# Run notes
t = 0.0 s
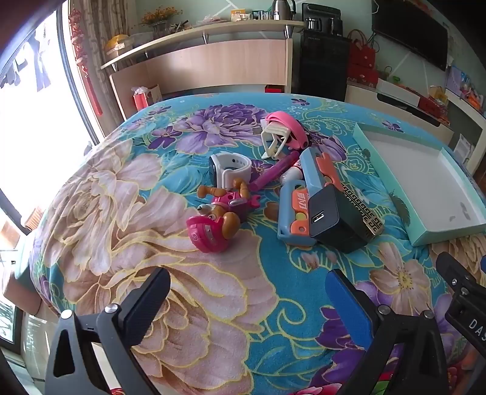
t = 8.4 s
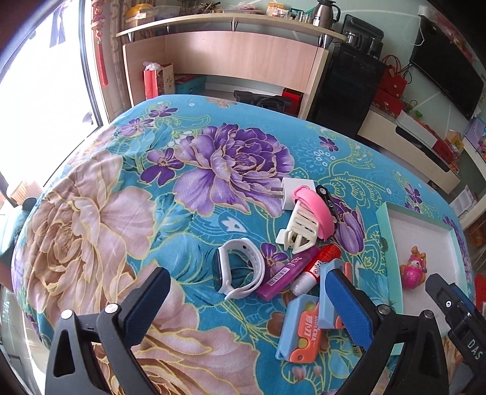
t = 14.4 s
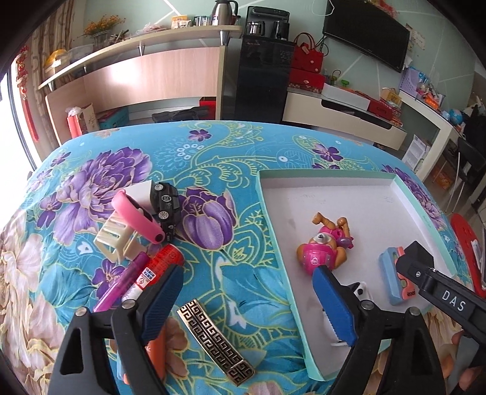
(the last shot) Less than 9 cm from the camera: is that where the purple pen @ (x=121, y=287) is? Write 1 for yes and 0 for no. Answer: 0
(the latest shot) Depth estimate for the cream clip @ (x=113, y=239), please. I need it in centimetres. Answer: 13 cm
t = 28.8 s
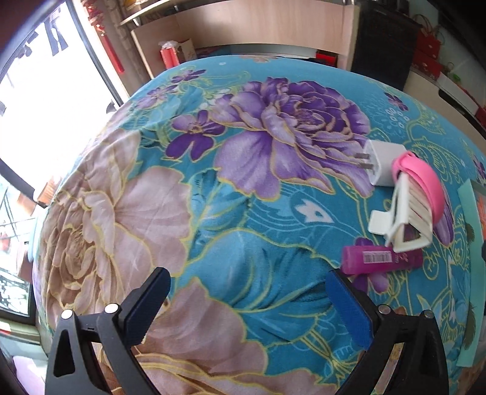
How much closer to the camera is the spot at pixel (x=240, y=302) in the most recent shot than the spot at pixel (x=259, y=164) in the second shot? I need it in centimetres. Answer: 17 cm
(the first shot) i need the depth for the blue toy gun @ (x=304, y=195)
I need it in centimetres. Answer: 18 cm
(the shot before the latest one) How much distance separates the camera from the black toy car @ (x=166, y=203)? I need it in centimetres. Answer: 18 cm
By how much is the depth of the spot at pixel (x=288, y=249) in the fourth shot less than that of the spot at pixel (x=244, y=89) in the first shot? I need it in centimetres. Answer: 127 cm
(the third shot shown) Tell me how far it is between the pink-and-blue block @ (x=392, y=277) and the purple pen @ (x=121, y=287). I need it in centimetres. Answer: 28 cm
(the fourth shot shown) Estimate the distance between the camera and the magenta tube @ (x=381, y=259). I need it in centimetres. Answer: 10 cm
